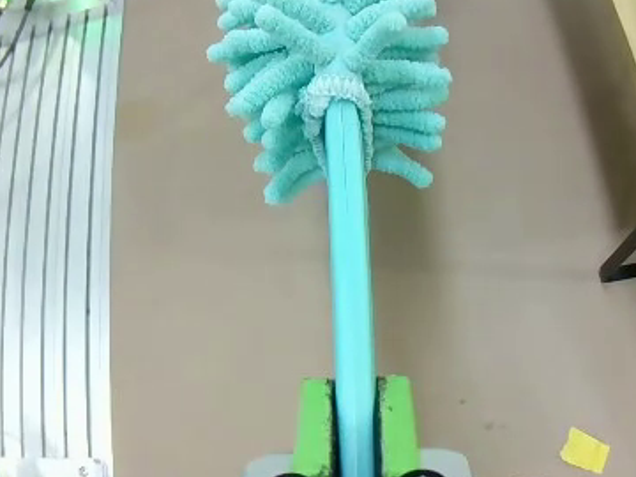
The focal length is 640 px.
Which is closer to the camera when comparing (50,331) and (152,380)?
(152,380)

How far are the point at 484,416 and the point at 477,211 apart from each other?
158mm

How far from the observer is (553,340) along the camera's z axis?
447mm

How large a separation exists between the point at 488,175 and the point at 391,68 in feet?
1.133

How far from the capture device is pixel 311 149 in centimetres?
18.2

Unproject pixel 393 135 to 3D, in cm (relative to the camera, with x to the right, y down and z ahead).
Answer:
(2.2, -3.0, 18.5)

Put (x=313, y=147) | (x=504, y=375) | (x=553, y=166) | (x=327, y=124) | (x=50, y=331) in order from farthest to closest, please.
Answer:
(x=50, y=331)
(x=553, y=166)
(x=504, y=375)
(x=313, y=147)
(x=327, y=124)

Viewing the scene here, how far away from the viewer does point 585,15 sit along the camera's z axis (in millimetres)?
522

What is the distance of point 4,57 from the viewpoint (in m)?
0.807

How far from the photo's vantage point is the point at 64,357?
2.174ft

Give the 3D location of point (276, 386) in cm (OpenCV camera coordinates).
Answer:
(-3.2, 11.3, 48.0)

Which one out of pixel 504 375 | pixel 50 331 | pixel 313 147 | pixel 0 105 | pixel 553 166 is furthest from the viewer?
pixel 0 105

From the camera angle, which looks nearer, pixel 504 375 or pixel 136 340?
pixel 504 375

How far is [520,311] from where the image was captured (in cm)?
45.9

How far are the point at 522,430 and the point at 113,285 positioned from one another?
0.351 metres

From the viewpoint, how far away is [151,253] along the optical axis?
532 mm

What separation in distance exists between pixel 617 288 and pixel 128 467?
1.349ft

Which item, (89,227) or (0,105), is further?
(0,105)

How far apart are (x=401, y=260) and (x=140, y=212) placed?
0.231m

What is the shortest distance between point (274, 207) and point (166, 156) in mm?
115

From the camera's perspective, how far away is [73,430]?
63.6 cm

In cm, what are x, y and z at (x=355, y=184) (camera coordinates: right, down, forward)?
(0.9, -1.3, 15.4)

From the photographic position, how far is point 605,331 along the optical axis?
0.441m
